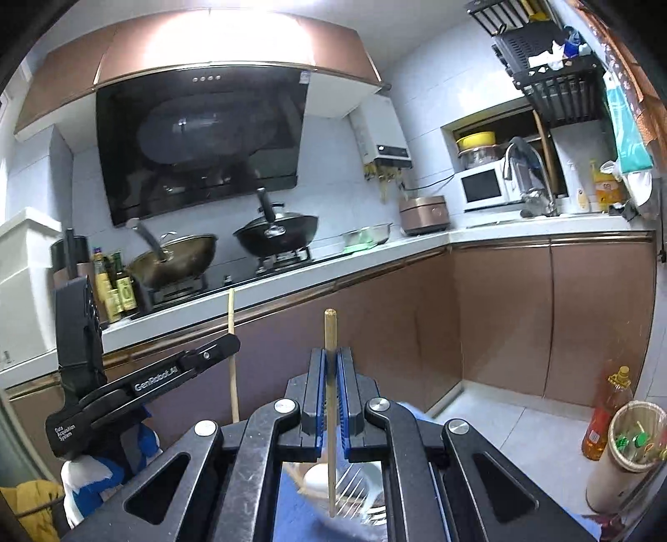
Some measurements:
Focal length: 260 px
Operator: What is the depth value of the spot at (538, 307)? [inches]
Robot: 28 inches
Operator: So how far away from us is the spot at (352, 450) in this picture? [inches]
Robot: 3 inches
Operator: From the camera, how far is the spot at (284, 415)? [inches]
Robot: 3 inches
